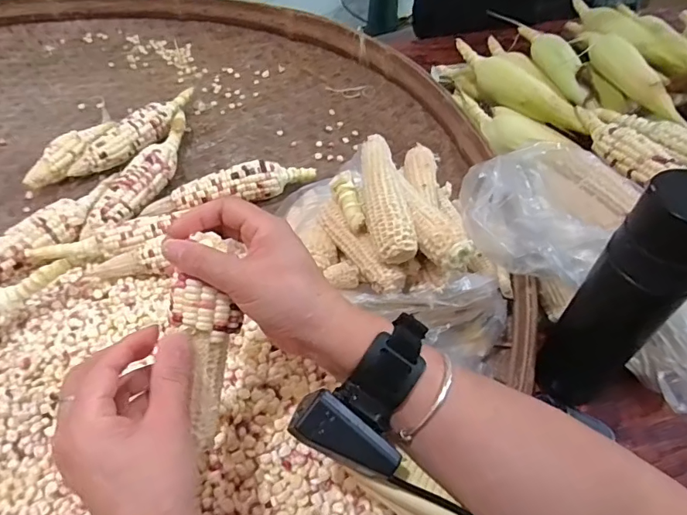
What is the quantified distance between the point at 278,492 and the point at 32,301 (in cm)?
35.2

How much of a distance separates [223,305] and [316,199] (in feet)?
0.787

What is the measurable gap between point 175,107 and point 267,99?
15.5 cm

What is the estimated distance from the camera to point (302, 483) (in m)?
0.382

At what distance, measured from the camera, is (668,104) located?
0.669 meters

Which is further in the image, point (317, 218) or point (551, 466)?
point (317, 218)

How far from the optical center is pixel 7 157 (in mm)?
708

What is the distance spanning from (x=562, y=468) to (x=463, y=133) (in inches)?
17.68

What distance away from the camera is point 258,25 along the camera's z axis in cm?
90.8

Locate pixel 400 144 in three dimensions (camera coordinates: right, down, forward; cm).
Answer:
(8.6, -17.1, 70.7)

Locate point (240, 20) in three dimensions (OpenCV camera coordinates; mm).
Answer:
(-197, -456, 901)

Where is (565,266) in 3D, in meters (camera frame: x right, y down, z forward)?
(0.199, 0.008, 0.419)

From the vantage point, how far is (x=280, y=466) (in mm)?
391

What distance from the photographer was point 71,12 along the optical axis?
92.1cm

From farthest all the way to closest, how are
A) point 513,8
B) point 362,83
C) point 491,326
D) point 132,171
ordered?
point 513,8
point 362,83
point 132,171
point 491,326

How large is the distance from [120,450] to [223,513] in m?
0.164

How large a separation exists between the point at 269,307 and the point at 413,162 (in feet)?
0.910

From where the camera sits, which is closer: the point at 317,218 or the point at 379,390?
the point at 379,390

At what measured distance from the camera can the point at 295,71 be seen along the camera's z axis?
84.5 centimetres

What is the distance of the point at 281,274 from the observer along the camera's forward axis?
292mm

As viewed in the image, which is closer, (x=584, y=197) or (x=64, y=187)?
(x=584, y=197)

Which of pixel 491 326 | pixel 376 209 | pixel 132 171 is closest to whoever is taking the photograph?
pixel 376 209

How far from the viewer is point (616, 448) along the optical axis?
299 millimetres
